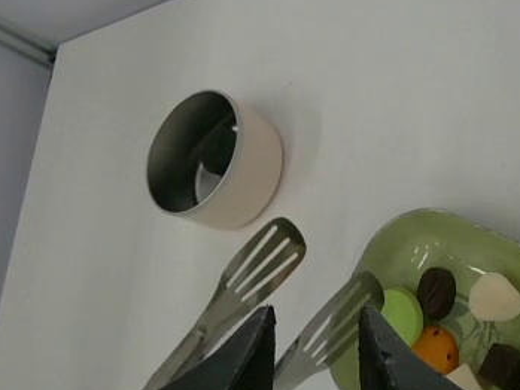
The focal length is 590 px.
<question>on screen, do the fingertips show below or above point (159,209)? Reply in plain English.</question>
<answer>In the photo, the fingertips are below point (159,209).</answer>
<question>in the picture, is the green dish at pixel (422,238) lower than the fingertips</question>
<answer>No.</answer>
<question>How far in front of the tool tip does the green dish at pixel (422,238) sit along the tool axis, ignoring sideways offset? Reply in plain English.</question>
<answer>That'd be 0.178 meters.</answer>
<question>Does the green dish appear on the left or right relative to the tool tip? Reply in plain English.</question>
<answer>For the green dish, it's right.</answer>
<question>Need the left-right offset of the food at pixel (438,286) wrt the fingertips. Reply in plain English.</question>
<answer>0.080 meters right, approximately.</answer>
